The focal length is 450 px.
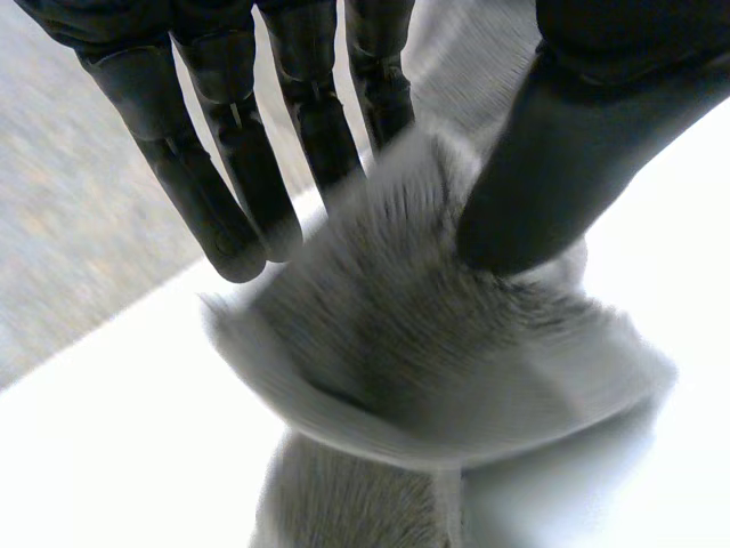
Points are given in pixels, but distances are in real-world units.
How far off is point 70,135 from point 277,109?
258mm

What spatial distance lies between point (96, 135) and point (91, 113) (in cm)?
2.5

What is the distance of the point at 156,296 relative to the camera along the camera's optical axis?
1.896 feet

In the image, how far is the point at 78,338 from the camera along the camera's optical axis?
1.891ft

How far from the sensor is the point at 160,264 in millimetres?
602

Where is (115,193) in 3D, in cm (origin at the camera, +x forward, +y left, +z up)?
(56.1, 31.6, 10.6)

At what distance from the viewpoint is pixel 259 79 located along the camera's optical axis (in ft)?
2.002

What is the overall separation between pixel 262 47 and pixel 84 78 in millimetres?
222

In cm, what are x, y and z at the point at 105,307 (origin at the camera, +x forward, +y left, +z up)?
(58.3, 34.1, -3.9)

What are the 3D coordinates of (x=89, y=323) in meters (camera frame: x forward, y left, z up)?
(0.579, 0.360, -0.060)

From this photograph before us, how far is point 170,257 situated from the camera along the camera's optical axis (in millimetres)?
607

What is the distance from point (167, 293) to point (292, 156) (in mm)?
260

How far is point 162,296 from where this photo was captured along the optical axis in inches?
22.36

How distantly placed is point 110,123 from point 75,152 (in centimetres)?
5.3

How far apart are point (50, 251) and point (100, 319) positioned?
0.102 metres

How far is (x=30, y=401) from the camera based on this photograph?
482 millimetres

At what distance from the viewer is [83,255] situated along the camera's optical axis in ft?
1.836

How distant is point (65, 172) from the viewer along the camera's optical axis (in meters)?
0.532
